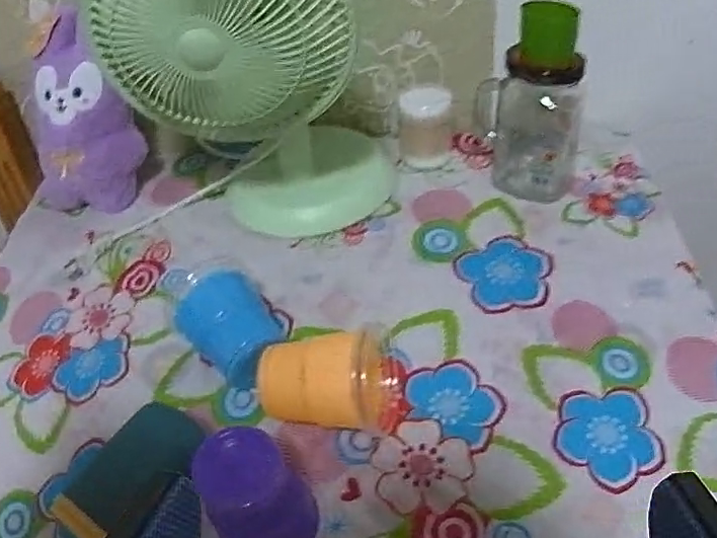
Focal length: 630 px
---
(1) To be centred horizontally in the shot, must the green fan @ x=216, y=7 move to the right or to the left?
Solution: Right
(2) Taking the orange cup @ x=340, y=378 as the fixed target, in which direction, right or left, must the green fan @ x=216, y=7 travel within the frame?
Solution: Right
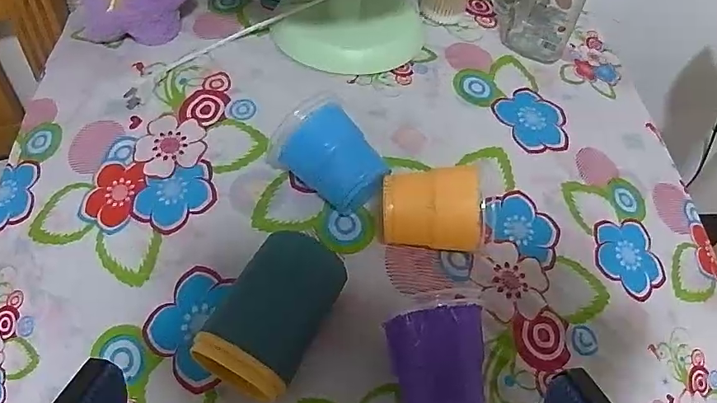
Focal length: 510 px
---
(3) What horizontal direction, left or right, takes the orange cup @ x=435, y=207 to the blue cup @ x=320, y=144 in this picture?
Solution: Left
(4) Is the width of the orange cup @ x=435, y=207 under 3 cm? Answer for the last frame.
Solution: No
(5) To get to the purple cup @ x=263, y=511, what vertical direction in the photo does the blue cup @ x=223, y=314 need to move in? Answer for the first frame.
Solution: Down
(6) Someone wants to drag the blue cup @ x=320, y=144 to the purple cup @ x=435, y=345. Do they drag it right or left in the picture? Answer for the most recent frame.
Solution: Right
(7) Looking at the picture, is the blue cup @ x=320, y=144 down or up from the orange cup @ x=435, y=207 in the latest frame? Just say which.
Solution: Up
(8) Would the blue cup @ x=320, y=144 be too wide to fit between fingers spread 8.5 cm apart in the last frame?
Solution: No
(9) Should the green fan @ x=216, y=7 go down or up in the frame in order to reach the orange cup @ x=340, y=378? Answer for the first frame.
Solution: Down
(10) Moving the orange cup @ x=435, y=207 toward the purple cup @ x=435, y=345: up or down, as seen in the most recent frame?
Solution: Down
